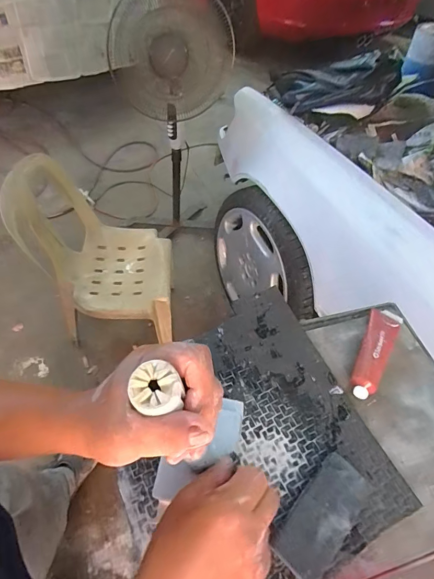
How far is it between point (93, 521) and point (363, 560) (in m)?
1.026

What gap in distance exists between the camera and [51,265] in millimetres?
1177

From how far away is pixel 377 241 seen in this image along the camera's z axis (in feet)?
3.467

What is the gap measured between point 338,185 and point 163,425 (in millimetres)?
1028

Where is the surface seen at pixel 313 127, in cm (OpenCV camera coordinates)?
(30.7, -52.2, 117.1)

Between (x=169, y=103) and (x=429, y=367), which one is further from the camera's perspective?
(x=169, y=103)

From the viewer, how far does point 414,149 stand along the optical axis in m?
1.069

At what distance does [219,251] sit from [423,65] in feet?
3.142

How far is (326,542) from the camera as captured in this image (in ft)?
1.450

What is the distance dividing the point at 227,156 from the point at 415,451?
119.6 centimetres

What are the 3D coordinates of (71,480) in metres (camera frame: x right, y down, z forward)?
(-0.467, 0.606, 1.158)

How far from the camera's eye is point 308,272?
1.195m

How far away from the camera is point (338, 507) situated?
0.464 m

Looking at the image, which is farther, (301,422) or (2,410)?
(301,422)

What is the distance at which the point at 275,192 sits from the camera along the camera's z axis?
122.1 cm

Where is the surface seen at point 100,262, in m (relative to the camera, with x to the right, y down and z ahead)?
(-0.438, -0.106, 1.323)

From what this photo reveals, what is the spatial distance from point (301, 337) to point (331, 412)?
4.46 inches

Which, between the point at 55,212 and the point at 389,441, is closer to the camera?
the point at 389,441

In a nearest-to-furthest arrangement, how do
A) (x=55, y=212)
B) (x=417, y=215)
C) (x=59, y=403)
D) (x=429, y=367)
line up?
(x=59, y=403), (x=429, y=367), (x=417, y=215), (x=55, y=212)

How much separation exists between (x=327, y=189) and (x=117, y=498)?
1199 millimetres

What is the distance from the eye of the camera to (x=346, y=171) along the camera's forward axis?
1062 mm

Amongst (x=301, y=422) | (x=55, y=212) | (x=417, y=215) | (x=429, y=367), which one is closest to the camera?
(x=301, y=422)

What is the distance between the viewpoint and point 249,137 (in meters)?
1.280
